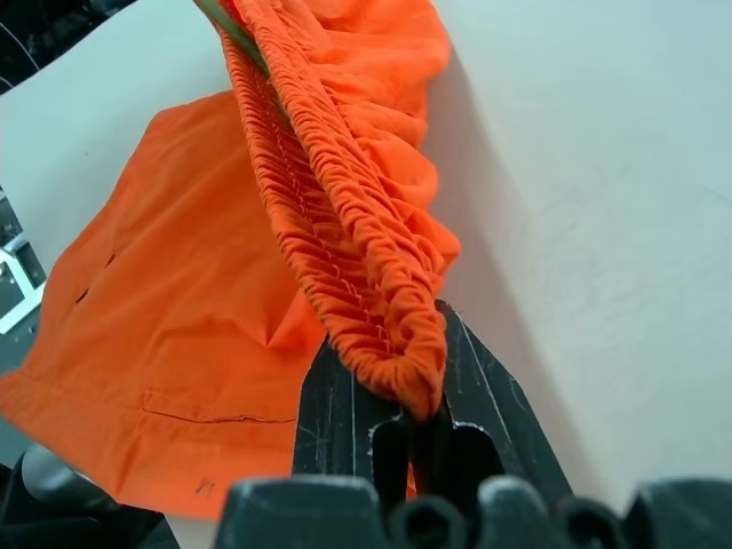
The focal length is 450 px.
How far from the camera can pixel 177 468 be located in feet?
0.538

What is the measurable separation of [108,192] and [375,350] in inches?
14.30

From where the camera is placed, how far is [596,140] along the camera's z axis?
0.214m

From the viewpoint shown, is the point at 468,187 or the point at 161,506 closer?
the point at 161,506

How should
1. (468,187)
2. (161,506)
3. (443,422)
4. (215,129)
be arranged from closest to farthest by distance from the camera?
(443,422) < (161,506) < (468,187) < (215,129)

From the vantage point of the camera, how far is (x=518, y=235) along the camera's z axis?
198mm

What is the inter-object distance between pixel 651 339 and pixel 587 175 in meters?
0.081

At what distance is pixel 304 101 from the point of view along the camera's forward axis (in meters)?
0.098

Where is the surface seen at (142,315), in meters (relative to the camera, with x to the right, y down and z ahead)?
(-0.107, 0.021, 0.221)

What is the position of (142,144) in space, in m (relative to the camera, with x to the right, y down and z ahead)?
(-0.160, -0.094, 0.330)

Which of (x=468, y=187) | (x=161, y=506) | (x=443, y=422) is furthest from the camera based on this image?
(x=468, y=187)

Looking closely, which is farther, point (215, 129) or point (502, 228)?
point (215, 129)

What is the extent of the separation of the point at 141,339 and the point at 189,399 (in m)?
0.051

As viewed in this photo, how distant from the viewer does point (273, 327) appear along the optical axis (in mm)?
183

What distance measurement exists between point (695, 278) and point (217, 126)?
0.895 ft

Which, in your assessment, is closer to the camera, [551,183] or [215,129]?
[551,183]

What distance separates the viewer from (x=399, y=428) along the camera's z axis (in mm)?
61

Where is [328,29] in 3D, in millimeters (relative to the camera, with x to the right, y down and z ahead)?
(-16, -121, 223)

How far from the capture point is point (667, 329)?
0.528 ft

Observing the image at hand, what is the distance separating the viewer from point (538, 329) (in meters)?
0.176

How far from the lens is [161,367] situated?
19.4cm

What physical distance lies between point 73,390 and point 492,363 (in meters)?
0.209

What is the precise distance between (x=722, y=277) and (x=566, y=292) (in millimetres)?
53
